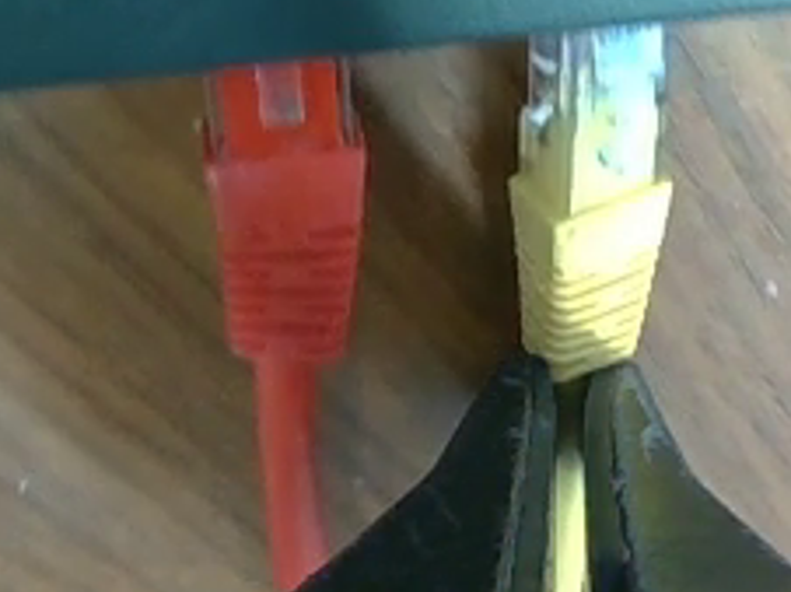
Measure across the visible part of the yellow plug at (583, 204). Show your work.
Actual span ≈ 1.4 cm
Edge pixels: (512, 204), (666, 204)
Span in pixels = 666 - 512 = 154 px
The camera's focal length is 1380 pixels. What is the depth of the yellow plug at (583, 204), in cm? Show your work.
Distance from the camera = focal length × actual span / span in pixels = 1380 × 1.4 / 154 = 12.5 cm
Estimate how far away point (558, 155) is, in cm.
12.4
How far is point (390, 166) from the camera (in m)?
0.136
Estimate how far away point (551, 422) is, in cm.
12.6
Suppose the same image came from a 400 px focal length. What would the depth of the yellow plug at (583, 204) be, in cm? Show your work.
Distance from the camera = focal length × actual span / span in pixels = 400 × 1.4 / 154 = 3.6 cm
